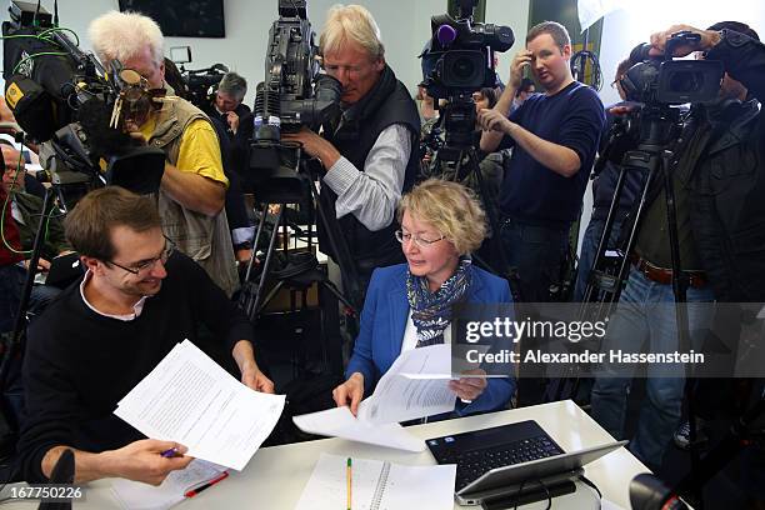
how long is the thing, the laptop computer at pixel <510, 460>
Use inches.
Answer:
12.2
Give the 3D distance separating the white paper document at pixel <201, 408> and the laptop keyboard at pixel <499, 458>. Use inches.
Answer:
19.6
